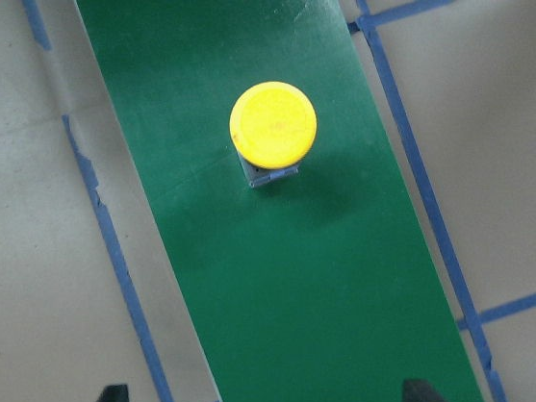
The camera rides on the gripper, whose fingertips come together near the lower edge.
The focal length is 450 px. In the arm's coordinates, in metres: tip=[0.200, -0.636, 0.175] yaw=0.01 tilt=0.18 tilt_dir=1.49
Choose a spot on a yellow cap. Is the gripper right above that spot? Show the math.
Yellow cap: at (273, 115)
Where the gripper would land: (247, 338)
Error right in the image ≈ 0.013 m
Error up in the image ≈ 0.117 m
Image right, in the arm's axes = (cos(yaw), sin(yaw)) = (cos(0.01), sin(0.01)) = (1.000, 0.010)
Image up, in the arm's axes = (-sin(yaw), cos(yaw)) = (-0.010, 1.000)
Move = error right · image right + error up · image up = 0.013 · (1.000, 0.010) + 0.117 · (-0.010, 1.000) = (0.012, 0.117) m
Target = tip + move = (0.200, -0.636) + (0.012, 0.117) = (0.212, -0.519) m
Distance to move = √(0.012² + 0.117²) = 0.118 m
Lined up (within 0.02 m)? 0.118 ≥ 0.02, so no
